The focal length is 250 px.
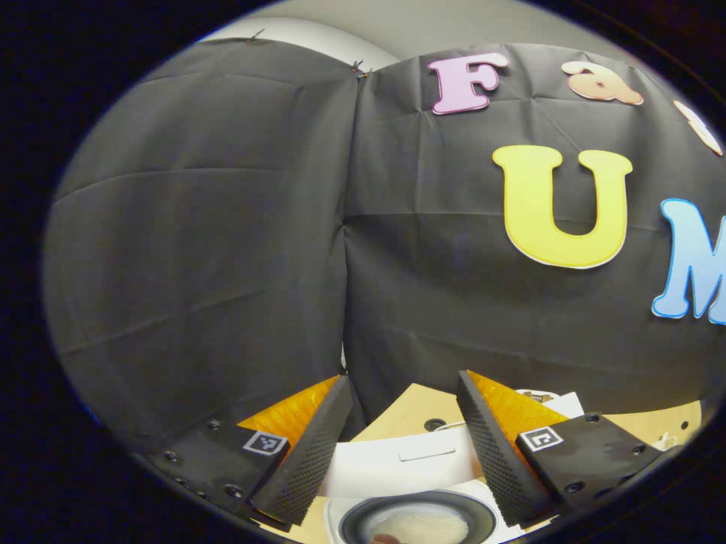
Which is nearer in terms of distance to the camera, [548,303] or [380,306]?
[548,303]

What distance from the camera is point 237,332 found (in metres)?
0.60

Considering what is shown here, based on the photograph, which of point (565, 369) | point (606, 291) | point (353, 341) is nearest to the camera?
point (606, 291)

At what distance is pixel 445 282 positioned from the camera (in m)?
0.61

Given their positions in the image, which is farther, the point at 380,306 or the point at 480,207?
the point at 380,306

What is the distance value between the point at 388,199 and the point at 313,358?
63.8 centimetres

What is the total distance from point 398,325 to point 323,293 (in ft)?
0.88

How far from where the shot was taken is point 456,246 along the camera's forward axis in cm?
57.3

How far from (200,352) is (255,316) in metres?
0.21

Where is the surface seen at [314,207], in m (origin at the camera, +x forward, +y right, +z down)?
(0.714, -0.155, -0.225)

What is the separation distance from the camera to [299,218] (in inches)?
27.10

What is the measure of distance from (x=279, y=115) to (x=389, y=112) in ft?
1.22

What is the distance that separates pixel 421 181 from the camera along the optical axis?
621 millimetres

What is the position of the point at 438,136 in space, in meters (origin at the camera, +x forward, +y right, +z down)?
(0.569, 0.201, -0.448)

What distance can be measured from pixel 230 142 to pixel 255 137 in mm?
79

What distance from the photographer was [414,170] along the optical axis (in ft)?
2.08

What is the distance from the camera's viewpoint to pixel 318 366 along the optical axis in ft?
2.58

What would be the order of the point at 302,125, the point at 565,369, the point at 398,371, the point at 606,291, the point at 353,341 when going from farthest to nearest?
the point at 353,341
the point at 398,371
the point at 302,125
the point at 565,369
the point at 606,291

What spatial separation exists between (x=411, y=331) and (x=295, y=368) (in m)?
0.41

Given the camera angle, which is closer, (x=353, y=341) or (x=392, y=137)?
(x=392, y=137)

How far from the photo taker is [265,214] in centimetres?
62.2

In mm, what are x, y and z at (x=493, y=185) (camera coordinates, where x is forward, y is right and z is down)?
(491, 310, -244)

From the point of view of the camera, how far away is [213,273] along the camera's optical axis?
0.55m
